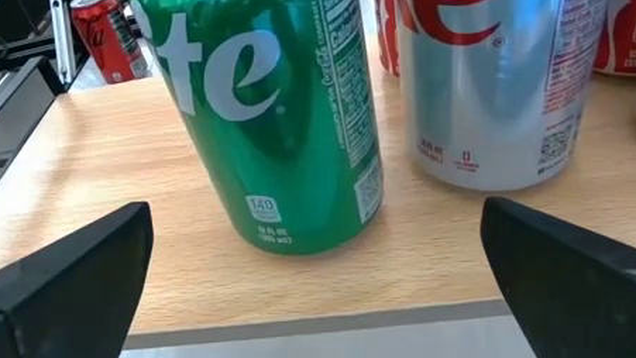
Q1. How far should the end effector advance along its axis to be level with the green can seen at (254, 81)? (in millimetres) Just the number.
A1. 26

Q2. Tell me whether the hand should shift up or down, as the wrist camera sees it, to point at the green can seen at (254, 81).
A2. up

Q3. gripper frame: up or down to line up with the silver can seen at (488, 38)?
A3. up

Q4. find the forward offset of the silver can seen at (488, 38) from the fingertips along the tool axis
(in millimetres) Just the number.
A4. 47

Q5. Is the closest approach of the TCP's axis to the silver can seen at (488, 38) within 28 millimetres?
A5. no

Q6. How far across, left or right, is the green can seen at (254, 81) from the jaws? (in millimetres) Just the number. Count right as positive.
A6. -16

